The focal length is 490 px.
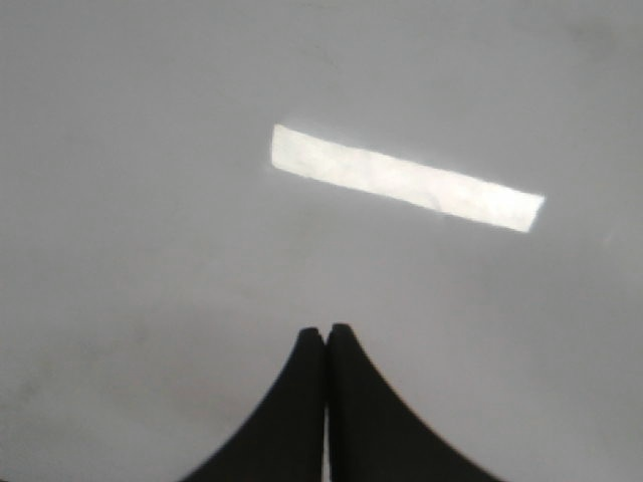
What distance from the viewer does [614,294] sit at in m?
0.209

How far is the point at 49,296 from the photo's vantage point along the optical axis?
0.202 m

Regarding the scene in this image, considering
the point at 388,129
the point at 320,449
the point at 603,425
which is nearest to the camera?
the point at 320,449

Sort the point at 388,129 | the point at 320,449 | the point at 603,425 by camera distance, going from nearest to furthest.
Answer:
1. the point at 320,449
2. the point at 603,425
3. the point at 388,129

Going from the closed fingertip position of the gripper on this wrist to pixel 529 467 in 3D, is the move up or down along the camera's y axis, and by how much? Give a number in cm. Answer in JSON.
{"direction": "down", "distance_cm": 5.7}

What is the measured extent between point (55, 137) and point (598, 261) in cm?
24.8

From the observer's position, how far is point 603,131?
0.774ft

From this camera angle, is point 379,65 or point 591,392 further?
point 379,65

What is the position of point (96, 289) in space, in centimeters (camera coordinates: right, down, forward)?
(-9.4, 2.4, 20.3)

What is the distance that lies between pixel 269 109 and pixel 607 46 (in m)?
0.176

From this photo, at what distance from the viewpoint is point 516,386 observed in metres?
0.196

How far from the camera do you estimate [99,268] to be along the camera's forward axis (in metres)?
0.206

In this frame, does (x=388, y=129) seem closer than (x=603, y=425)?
No

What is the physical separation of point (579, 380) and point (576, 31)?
0.176 metres

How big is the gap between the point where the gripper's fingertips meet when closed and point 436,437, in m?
0.048

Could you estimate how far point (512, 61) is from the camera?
9.85 inches

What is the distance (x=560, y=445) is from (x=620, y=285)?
0.236 ft

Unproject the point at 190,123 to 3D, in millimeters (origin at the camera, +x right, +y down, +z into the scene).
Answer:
(-64, -51, 232)

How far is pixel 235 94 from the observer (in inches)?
9.38

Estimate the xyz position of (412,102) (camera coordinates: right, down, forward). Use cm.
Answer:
(4.2, -6.2, 24.1)

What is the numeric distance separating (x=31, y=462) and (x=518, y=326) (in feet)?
0.635

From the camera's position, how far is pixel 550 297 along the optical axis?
0.209m

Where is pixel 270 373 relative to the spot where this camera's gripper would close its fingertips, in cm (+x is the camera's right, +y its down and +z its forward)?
(-2.2, 2.5, 7.8)

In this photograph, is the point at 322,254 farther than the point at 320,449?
Yes

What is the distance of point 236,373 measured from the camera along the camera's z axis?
195 mm

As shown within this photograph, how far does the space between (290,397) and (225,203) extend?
146 mm

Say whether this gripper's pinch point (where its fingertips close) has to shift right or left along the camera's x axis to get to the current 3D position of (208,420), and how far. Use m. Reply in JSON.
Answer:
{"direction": "left", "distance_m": 0.046}
